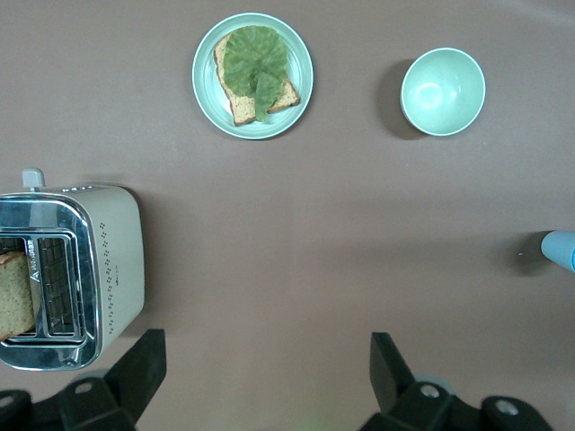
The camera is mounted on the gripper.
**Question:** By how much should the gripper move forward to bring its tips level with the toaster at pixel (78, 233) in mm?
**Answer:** 289

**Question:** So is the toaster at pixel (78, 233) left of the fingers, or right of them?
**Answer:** left

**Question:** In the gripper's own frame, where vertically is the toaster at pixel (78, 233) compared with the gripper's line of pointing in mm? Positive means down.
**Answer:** -18

